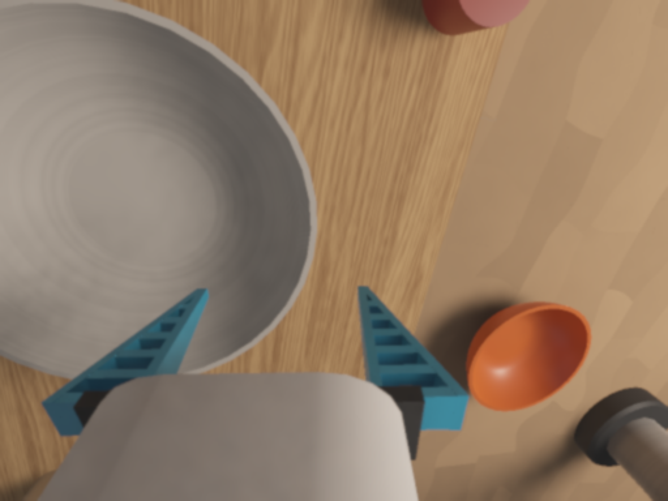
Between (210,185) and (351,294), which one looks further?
(351,294)

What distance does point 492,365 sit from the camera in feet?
0.99

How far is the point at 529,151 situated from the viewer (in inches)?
9.19

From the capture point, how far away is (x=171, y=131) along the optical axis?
0.18 meters

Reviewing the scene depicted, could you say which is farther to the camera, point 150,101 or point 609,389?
point 609,389

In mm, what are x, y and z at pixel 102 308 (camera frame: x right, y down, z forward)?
(-128, 32, 203)

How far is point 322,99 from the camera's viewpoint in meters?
0.20

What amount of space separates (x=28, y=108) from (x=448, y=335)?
0.28 metres

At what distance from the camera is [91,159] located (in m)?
0.18

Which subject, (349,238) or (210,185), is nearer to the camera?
(210,185)

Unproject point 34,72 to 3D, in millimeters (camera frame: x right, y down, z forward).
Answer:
(-123, -73, 150)

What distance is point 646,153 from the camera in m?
0.25

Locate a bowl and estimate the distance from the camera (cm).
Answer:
[138, 188], 19.3 cm

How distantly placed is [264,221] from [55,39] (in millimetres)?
112

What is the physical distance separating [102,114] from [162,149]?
29 mm

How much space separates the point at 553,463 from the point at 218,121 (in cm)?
46.2

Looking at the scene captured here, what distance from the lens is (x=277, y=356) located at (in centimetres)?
26.1

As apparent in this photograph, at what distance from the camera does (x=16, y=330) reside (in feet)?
0.58
